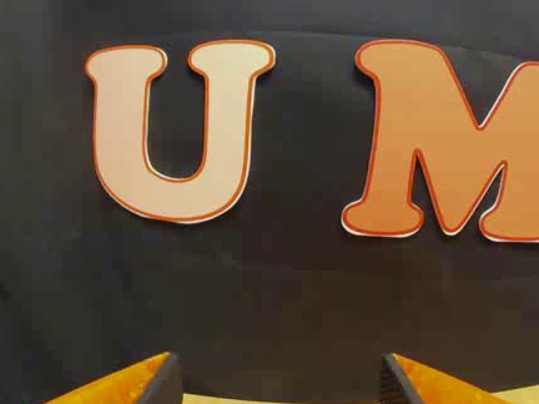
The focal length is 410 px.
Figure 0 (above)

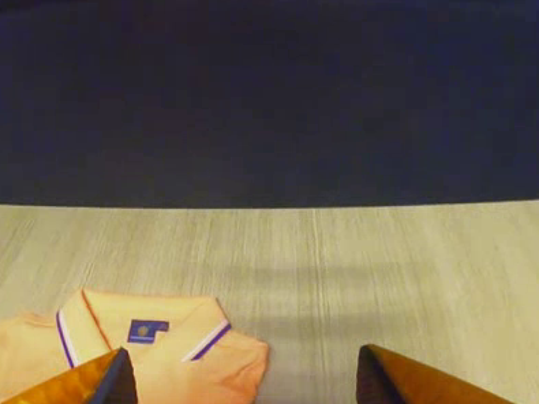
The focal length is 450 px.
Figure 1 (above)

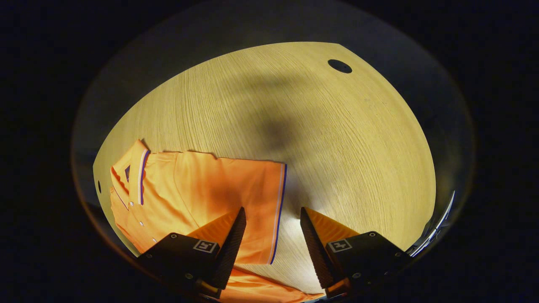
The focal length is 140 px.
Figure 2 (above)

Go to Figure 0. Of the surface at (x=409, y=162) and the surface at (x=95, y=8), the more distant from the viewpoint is the surface at (x=95, y=8).
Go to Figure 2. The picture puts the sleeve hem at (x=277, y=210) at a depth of 14 centimetres.
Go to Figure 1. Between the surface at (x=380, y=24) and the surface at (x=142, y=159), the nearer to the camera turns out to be the surface at (x=380, y=24).
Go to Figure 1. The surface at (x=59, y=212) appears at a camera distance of 58 centimetres.
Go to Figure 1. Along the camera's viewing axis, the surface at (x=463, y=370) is 36 centimetres out.
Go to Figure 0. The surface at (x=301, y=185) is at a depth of 57 centimetres.
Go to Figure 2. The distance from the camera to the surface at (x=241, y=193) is 15 centimetres.
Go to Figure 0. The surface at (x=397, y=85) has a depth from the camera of 51 centimetres.
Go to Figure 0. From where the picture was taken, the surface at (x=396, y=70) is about 51 centimetres away.
